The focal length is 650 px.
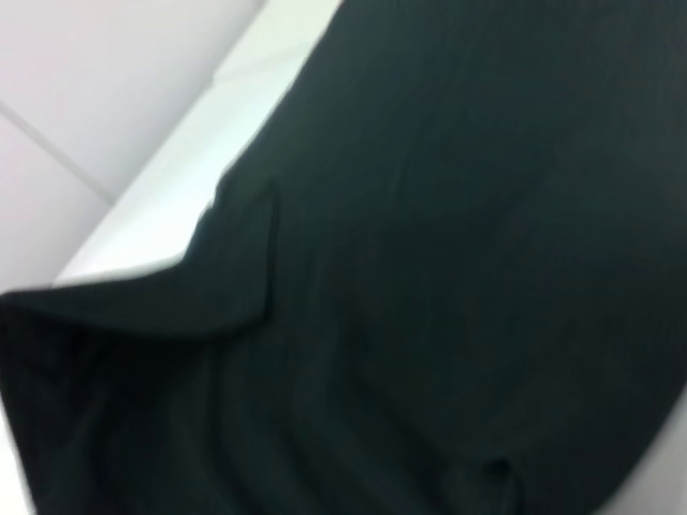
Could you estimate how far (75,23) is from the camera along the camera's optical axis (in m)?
0.90

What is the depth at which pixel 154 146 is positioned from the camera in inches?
38.83

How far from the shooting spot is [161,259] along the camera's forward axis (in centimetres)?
65.1

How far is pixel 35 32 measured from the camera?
0.87 metres

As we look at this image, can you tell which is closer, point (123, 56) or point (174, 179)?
point (174, 179)

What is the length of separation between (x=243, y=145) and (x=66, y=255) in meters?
0.38

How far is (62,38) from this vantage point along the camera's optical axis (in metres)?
0.89

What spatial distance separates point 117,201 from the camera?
96.6 centimetres

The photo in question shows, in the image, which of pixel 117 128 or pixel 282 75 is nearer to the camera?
pixel 282 75

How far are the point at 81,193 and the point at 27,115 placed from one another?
0.404 ft

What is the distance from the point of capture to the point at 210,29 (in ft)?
3.34

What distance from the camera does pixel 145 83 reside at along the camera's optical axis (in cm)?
96.7

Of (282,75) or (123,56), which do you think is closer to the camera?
(282,75)

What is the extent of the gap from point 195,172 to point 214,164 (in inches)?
1.46

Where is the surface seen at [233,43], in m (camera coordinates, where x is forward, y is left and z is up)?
(1.041, 0.185, 0.343)

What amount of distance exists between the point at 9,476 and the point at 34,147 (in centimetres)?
49.4

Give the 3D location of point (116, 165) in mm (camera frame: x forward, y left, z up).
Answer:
(956, 341, 137)
